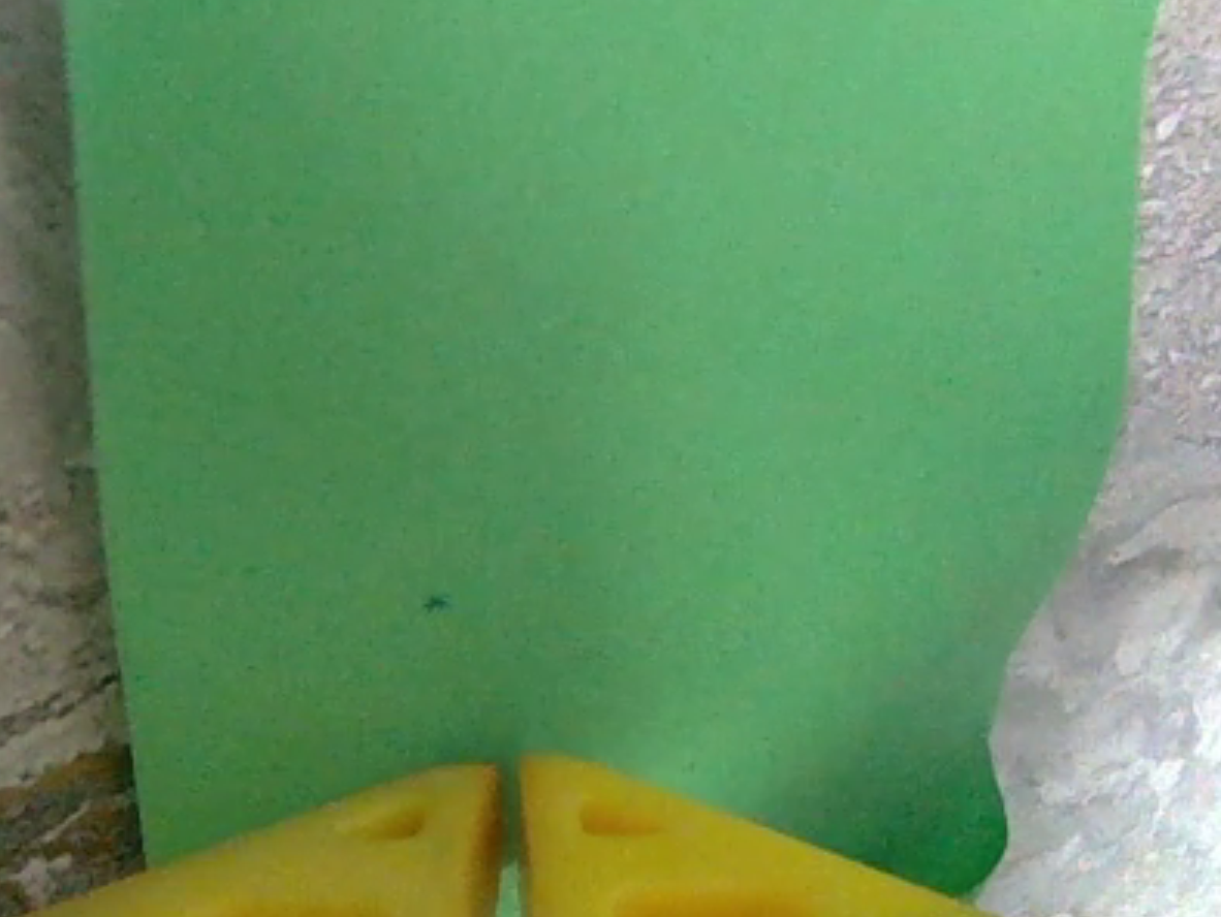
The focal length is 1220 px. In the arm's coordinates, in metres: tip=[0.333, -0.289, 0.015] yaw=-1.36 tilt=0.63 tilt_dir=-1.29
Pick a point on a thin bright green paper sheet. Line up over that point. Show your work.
Thin bright green paper sheet: at (605, 274)
Going straight down, the gripper lands at: (490, 824)
Gap right in the image ≈ 0.007 m
Gap up in the image ≈ 0.043 m
Image right, in the arm's axes = (cos(yaw), sin(yaw)) = (cos(-1.36), sin(-1.36)) = (0.209, -0.978)
Image up, in the arm's axes = (-sin(yaw), cos(yaw)) = (0.978, 0.209)
Move = gap right · image right + gap up · image up = 0.007 · (0.209, -0.978) + 0.043 · (0.978, 0.209) = (0.044, 0.002) m
Goal = tip + move = (0.333, -0.289) + (0.044, 0.002) = (0.377, -0.287) m
Distance to move = √(0.044² + 0.002²) = 0.044 m
Lined up to begin with (within 0.02 m)? 0.044 ≥ 0.02, so no
